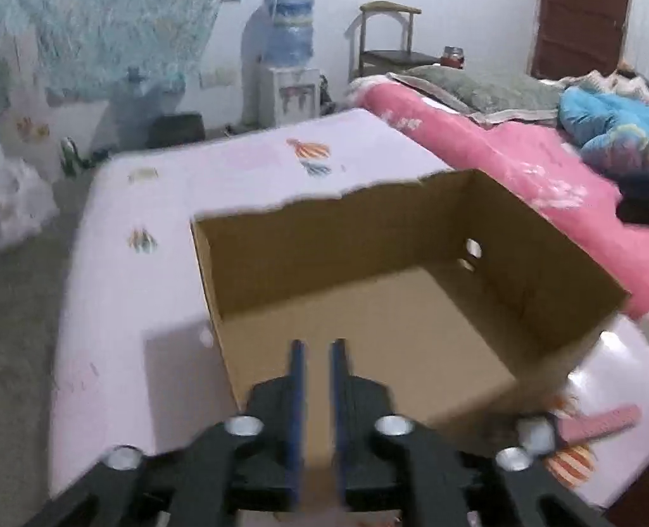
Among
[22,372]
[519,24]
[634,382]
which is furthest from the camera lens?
[519,24]

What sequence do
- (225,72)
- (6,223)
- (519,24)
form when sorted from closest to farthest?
(6,223) → (225,72) → (519,24)

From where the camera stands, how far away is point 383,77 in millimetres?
904

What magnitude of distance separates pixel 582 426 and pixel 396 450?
315 millimetres

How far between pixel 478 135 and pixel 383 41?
1.755 m

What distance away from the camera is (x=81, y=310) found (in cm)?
36.4

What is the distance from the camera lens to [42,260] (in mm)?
1135

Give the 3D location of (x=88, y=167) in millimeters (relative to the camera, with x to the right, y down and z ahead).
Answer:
(-1202, -483, 1680)

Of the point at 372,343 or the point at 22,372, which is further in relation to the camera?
the point at 22,372

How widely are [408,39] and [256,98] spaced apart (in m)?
1.025

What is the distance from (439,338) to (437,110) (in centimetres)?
57.4

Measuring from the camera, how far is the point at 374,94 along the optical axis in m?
0.835

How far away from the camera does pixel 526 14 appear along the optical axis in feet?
7.606

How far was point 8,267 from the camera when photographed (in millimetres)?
1084

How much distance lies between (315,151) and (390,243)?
0.333 meters

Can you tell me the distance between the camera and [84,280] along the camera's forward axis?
0.399 metres

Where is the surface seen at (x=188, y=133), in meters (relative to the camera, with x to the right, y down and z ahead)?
(-0.606, -0.581, 1.596)

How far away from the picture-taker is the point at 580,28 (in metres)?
2.052

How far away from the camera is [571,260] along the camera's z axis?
29.0 cm

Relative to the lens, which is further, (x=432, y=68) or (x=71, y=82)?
(x=71, y=82)

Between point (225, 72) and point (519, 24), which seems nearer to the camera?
point (225, 72)

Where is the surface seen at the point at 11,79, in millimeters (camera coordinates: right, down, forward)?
(-1413, -828, 1184)

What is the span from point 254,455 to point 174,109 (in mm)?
2100
